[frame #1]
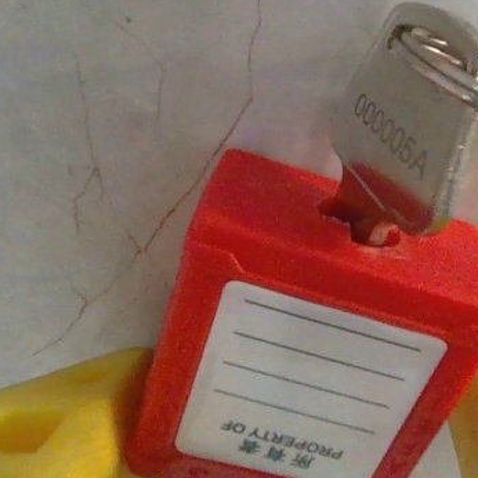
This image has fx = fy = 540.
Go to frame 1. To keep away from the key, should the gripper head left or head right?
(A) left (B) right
(A)
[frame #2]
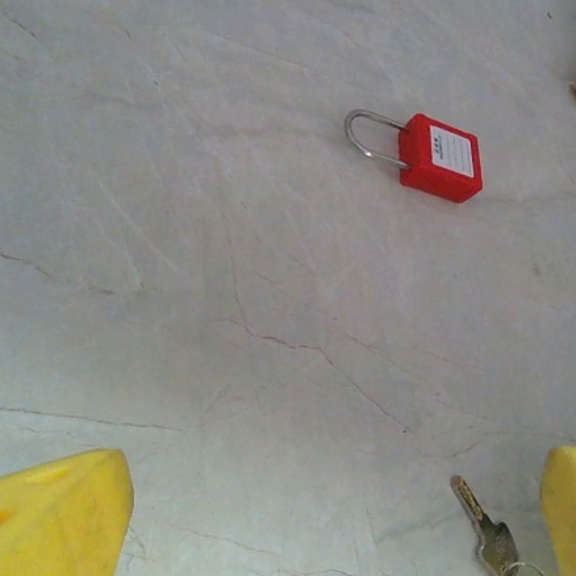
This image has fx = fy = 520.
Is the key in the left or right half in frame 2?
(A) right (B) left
(A)
